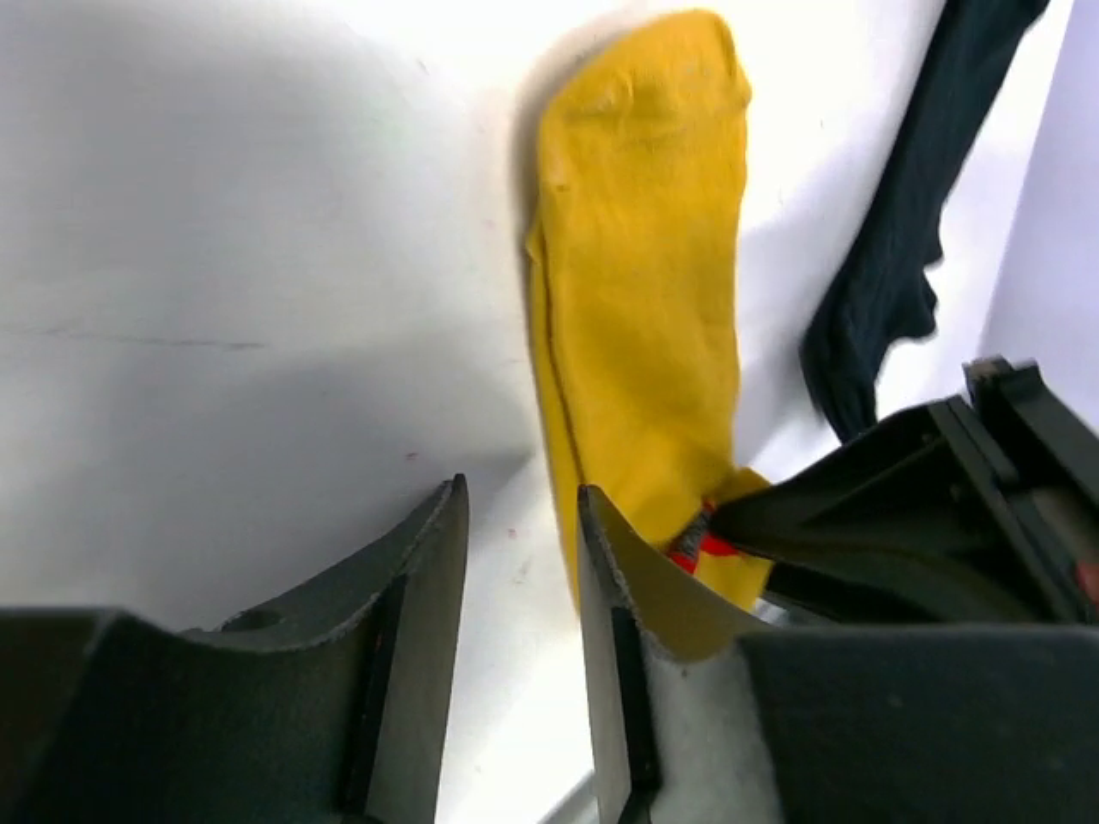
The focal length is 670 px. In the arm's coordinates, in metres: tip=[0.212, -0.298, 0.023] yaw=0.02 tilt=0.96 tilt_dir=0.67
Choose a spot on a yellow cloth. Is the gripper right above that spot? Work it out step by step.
Yellow cloth: at (631, 244)
Going straight down, the gripper lands at: (481, 479)
Error right in the picture: about 0.041 m
Error up in the picture: about 0.051 m
Picture right, in the arm's axes = (cos(yaw), sin(yaw)) = (cos(0.02), sin(0.02)) = (1.000, 0.020)
Picture up, in the arm's axes = (-sin(yaw), cos(yaw)) = (-0.020, 1.000)
Move = error right * picture right + error up * picture up = 0.041 * (1.000, 0.020) + 0.051 * (-0.020, 1.000) = (0.040, 0.052) m
Goal = tip + move = (0.212, -0.298) + (0.040, 0.052) = (0.252, -0.246) m
Distance to move = sqrt(0.040^2 + 0.052^2) = 0.066 m
Lined up (within 0.02 m)? 0.066 >= 0.02, so no
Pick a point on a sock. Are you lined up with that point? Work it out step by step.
Sock: at (880, 301)
Going straight down, the gripper lands at: (481, 479)
Error right in the picture: about 0.233 m
Error up in the picture: about 0.011 m
Picture right, in the arm's axes = (cos(yaw), sin(yaw)) = (cos(0.02), sin(0.02)) = (1.000, 0.020)
Picture up, in the arm's axes = (-sin(yaw), cos(yaw)) = (-0.020, 1.000)
Move = error right * picture right + error up * picture up = 0.233 * (1.000, 0.020) + 0.011 * (-0.020, 1.000) = (0.233, 0.016) m
Goal = tip + move = (0.212, -0.298) + (0.233, 0.016) = (0.445, -0.282) m
Distance to move = sqrt(0.233^2 + 0.016^2) = 0.234 m
Lined up (within 0.02 m)? 0.234 >= 0.02, so no
